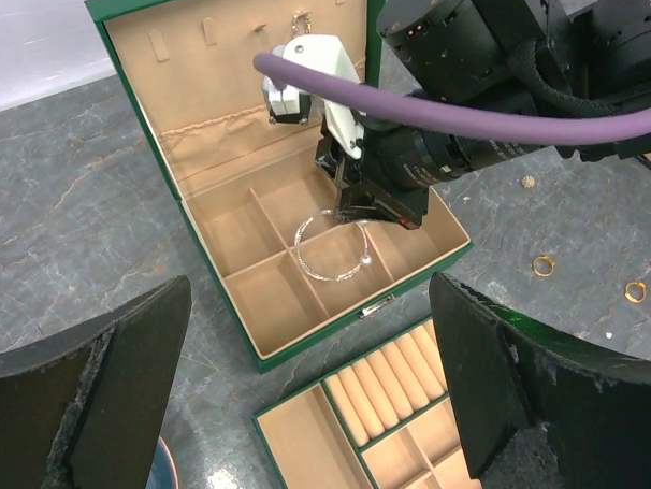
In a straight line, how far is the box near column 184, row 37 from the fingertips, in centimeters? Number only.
25.1
